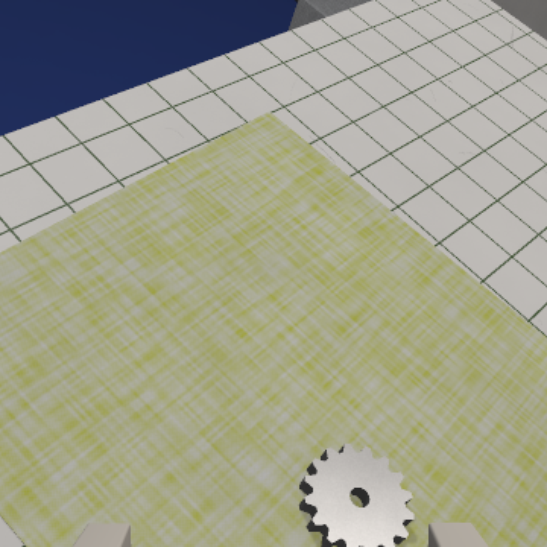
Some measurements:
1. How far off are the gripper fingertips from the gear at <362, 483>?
I'd put it at 11.8 centimeters.
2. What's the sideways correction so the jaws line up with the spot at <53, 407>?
My estimate is 8.1 centimeters left.
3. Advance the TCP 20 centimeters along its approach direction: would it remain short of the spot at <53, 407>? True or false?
False
